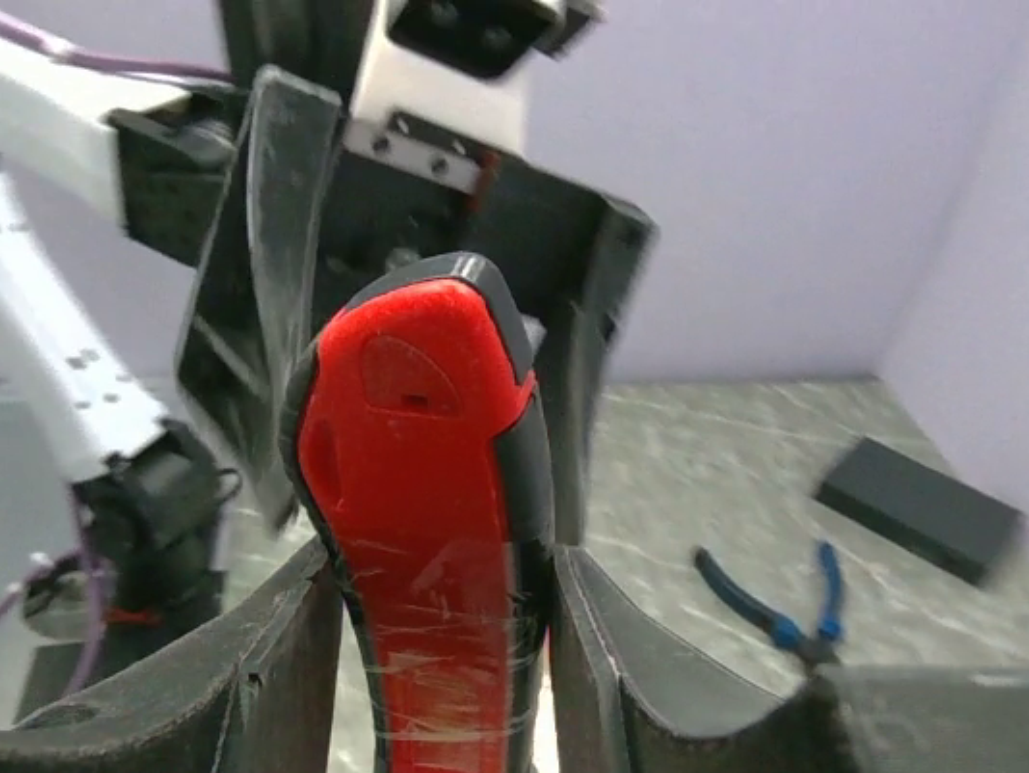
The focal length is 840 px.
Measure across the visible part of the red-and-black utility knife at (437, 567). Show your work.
Physical size ≈ 3.3 cm
Endpoints: (343, 583), (551, 548)
Apparent size = √((551 - 343)² + (583 - 548)²) = 211 px
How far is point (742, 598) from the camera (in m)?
0.673
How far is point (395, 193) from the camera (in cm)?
27.2
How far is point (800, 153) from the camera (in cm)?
79.7
